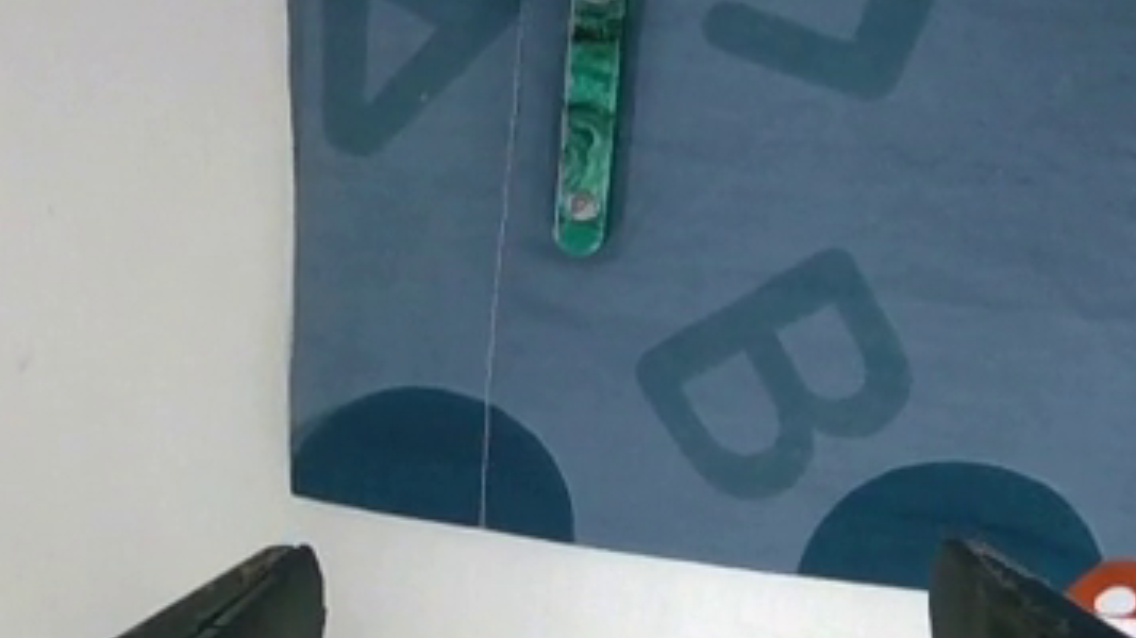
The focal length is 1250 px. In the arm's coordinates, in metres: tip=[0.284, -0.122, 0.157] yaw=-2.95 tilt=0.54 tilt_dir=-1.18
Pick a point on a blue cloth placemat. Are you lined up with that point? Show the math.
Blue cloth placemat: pixel (974, 256)
Going straight down, the gripper lands at: (703, 290)
Gap right in the picture ≈ 0.058 m
Gap up in the picture ≈ 0.009 m
Picture right, in the arm's axes = (cos(yaw), sin(yaw)) = (cos(-2.95), sin(-2.95)) = (-0.982, -0.190)
Picture up, in the arm's axes = (-sin(yaw), cos(yaw)) = (0.190, -0.982)
Move = gap right · picture right + gap up · picture up = 0.058 · (-0.982, -0.190) + 0.009 · (0.190, -0.982) = (-0.055, -0.020) m
Target = tip + move = (0.284, -0.122) + (-0.055, -0.020) = (0.229, -0.142) m
Length of the move = √((-0.055)² + (-0.020)²) = 0.059 m
Lined up (within 0.02 m)? 0.059 ≥ 0.02, so no
